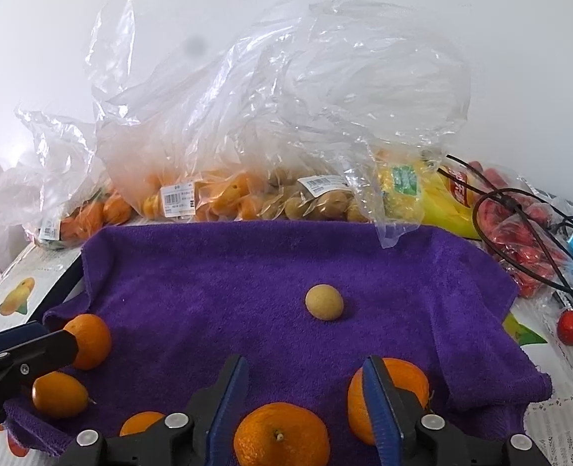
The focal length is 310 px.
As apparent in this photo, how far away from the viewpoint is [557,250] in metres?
0.198

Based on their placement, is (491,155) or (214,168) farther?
(491,155)

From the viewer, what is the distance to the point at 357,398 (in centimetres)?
11.9

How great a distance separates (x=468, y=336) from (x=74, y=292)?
0.313 meters

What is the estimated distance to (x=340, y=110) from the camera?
241 millimetres

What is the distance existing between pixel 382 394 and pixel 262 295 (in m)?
0.151

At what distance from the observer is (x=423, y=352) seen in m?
0.165

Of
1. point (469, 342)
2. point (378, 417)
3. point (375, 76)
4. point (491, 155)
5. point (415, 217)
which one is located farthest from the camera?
point (491, 155)

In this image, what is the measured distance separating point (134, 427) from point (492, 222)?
1.003 ft

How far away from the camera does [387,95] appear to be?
8.50 inches

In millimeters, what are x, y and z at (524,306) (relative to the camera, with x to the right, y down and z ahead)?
(192, 51, 188)

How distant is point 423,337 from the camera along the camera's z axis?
0.174 m

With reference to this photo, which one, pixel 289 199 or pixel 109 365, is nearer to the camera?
pixel 109 365

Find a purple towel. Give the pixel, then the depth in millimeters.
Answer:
(248, 273), 248 millimeters

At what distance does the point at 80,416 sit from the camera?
0.140 m

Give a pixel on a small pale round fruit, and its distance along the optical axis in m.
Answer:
[324,300], 0.191 m

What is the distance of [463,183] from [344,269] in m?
0.165

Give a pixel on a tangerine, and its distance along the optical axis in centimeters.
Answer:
(282,445), 9.7 centimeters

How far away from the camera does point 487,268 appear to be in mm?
196

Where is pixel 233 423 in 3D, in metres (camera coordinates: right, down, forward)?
(-0.017, 0.054, 0.076)
